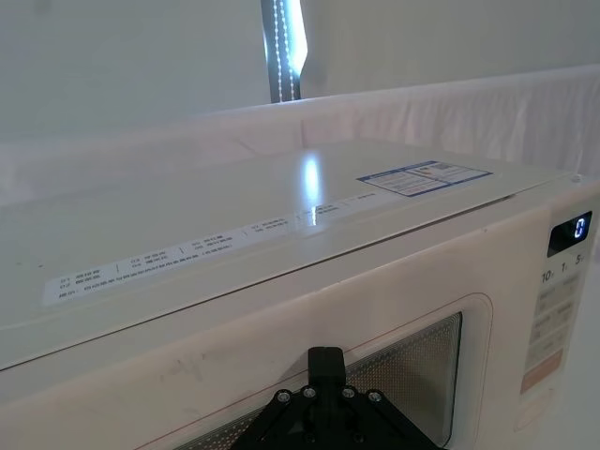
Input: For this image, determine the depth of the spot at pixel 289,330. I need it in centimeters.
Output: About 17.0 cm
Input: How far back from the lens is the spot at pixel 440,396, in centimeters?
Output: About 24.3 cm
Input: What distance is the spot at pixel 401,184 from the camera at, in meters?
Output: About 0.300 m
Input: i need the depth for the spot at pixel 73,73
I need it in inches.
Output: About 22.0 in
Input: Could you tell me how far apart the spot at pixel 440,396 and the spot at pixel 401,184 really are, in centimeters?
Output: About 15.7 cm
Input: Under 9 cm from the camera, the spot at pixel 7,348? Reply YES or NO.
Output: NO
